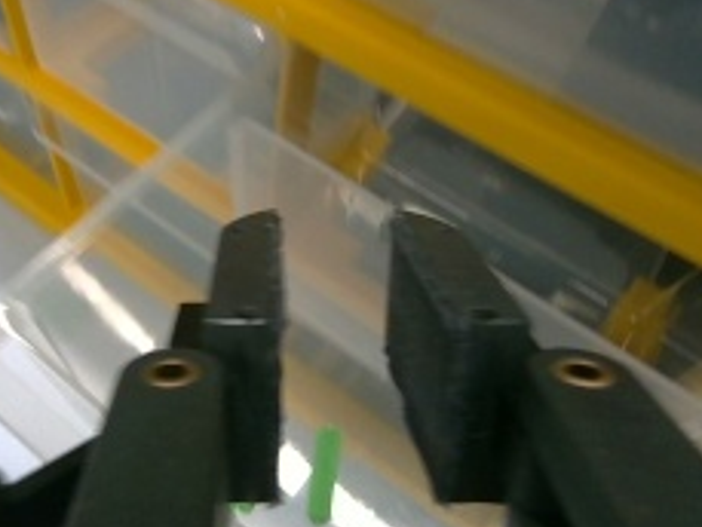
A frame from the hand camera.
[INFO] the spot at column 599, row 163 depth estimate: 13.2 cm.
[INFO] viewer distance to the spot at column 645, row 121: 12.8 cm.
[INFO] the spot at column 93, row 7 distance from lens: 19.6 cm.
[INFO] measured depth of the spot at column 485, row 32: 13.3 cm.
